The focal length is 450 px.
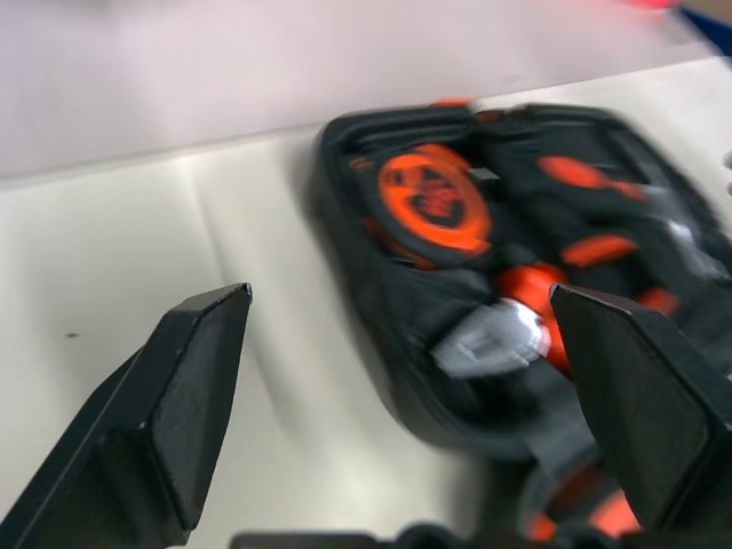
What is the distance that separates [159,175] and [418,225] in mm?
89

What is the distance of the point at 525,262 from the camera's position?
178mm

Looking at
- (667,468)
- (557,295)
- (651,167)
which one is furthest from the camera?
(651,167)

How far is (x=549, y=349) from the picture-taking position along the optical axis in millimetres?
161

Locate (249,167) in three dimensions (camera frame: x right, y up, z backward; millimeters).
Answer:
(-41, 40, -164)

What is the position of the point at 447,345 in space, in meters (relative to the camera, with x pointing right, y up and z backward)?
(0.027, -0.022, -0.145)

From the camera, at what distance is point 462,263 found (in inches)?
6.35

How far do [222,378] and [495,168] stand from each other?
15.6 centimetres

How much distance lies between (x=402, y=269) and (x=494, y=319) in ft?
0.129

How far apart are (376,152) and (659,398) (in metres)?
0.128

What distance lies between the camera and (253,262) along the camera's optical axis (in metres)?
0.147

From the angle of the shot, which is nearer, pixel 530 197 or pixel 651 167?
pixel 530 197

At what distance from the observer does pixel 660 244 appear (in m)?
0.224

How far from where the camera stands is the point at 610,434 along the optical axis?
0.262ft

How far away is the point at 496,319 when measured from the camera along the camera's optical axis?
6.28 inches

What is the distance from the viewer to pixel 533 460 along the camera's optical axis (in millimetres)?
138

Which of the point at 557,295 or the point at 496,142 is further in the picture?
the point at 496,142

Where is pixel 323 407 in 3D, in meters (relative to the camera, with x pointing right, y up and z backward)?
(-0.012, -0.038, -0.131)

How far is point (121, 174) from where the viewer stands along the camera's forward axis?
0.146 m

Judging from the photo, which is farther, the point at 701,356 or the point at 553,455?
the point at 553,455

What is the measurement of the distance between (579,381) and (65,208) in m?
0.144

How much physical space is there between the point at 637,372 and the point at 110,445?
7.8cm

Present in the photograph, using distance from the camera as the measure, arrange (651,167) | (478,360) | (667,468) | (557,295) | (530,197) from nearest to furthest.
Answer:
(667,468), (557,295), (478,360), (530,197), (651,167)
